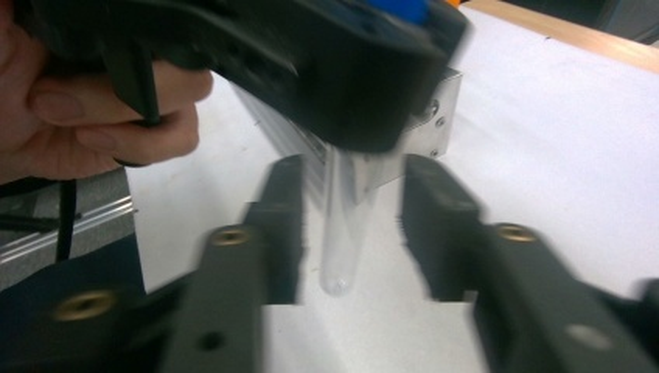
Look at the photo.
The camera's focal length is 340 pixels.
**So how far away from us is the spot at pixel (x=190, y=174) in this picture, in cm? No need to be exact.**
30 centimeters

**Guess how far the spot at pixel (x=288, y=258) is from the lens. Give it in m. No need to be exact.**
0.08 meters

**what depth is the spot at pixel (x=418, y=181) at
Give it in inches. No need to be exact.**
4 inches

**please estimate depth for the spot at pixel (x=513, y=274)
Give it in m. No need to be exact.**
0.06 meters

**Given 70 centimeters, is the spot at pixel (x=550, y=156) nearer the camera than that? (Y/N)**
Y

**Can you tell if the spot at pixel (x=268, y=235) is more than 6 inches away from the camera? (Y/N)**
N

